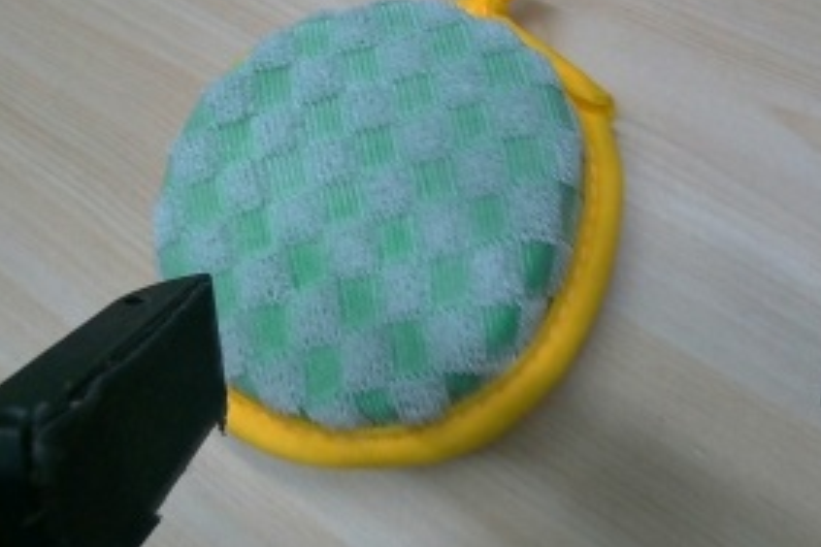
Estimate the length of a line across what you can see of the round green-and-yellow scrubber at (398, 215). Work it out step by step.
True size ≈ 11.0 cm
Opposite edges: (322, 16), (485, 442)
Size in the image = √((485 - 322)² + (442 - 16)²) = 456 px
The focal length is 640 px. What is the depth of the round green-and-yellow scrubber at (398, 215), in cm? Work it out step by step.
Depth = focal length · true size / size in the image = 640 · 11.0 / 456 = 15.4 cm
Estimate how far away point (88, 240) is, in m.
0.187
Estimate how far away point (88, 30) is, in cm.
21.3
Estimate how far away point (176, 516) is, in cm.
15.8
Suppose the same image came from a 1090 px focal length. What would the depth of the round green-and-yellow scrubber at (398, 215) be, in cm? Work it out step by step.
Depth = focal length · true size / size in the image = 1090 · 11.0 / 456 = 26.3 cm
